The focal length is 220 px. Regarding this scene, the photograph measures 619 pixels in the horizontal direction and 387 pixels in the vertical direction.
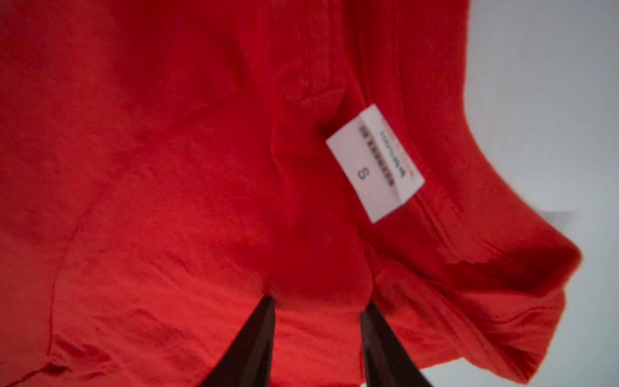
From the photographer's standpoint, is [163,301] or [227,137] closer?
[227,137]

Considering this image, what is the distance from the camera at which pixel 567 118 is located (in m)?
0.073

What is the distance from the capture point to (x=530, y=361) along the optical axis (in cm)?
10.5

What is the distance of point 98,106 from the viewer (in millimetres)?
69

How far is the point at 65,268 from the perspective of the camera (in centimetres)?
9.6

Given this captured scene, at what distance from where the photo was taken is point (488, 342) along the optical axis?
9.6 cm

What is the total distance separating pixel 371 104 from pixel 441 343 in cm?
11.2

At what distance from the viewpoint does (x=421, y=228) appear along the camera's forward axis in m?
0.087

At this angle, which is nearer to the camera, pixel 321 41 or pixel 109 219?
pixel 321 41

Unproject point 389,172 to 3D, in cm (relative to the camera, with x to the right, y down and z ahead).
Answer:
(2.7, -0.6, 7.5)

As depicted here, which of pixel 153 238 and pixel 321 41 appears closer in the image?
pixel 321 41

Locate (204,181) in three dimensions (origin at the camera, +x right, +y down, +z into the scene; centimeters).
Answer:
(-3.9, -0.3, 7.9)

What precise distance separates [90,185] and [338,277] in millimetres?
98

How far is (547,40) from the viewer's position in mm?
64

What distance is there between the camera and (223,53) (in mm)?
64

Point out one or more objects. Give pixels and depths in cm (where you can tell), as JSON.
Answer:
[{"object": "ribbed collar", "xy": [439, 187], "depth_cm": 7.9}, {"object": "cloth", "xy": [168, 200], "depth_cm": 8.1}, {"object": "white label", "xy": [376, 163]}]

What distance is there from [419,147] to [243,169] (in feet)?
0.204
